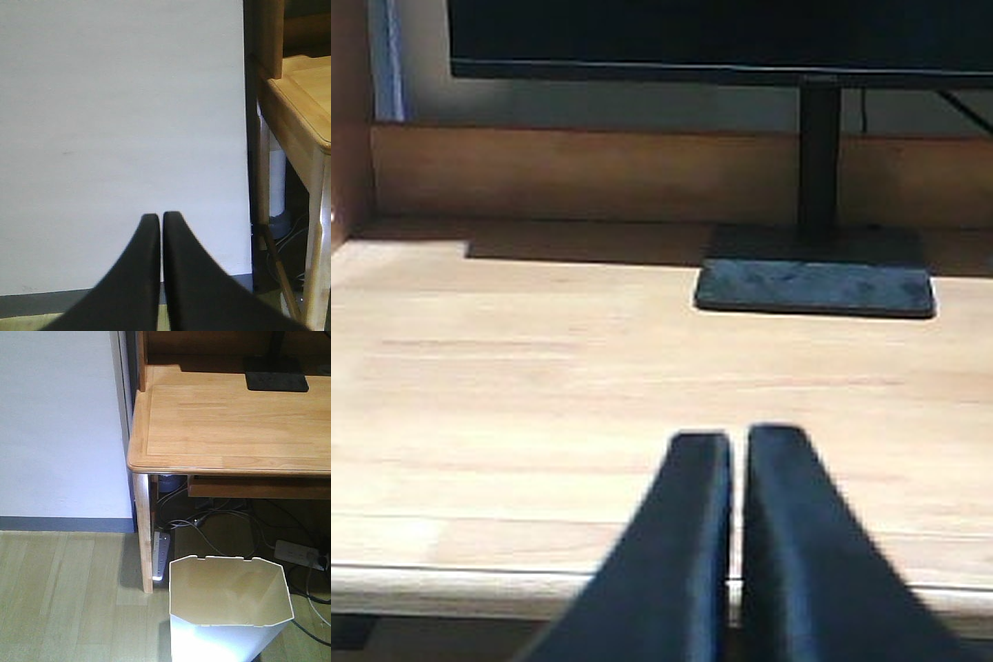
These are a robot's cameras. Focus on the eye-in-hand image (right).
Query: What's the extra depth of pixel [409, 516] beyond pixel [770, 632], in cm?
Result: 50.2 centimetres
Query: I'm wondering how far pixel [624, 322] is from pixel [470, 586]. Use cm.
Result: 28.1 centimetres
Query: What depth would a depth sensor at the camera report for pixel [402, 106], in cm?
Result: 99.5 centimetres
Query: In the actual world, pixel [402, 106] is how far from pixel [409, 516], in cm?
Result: 51.6 centimetres
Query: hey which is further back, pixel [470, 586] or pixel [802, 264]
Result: pixel [802, 264]
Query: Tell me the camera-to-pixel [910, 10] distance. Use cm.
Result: 78.1 centimetres
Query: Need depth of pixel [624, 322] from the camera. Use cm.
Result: 77.8 centimetres
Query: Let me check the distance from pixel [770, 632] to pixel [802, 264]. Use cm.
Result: 77.7 centimetres
